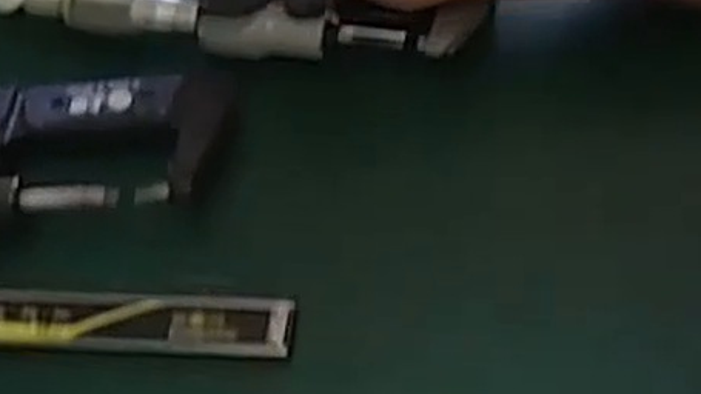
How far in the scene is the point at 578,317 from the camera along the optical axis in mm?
376

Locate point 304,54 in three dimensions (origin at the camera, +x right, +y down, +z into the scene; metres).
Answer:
(-0.015, -0.047, 0.383)

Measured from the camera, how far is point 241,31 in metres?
0.381

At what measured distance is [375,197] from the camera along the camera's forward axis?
380mm

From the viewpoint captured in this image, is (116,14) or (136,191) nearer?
(136,191)

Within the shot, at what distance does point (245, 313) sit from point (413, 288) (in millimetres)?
69

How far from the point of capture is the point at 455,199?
14.96 inches

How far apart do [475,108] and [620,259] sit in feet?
0.216

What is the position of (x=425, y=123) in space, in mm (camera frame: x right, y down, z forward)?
(24, -24, 379)

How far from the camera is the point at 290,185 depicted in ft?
1.244

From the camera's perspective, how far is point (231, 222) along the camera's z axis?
0.378 meters

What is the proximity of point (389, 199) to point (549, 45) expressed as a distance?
2.83 inches

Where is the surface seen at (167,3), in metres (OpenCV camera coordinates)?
(-0.062, -0.065, 0.395)

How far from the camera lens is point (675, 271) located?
0.372 metres

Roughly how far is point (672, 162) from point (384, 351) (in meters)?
0.109

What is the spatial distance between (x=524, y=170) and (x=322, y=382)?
9.3cm

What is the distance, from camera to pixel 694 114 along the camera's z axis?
0.372m

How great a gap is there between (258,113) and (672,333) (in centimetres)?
14.8

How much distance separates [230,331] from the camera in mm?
327
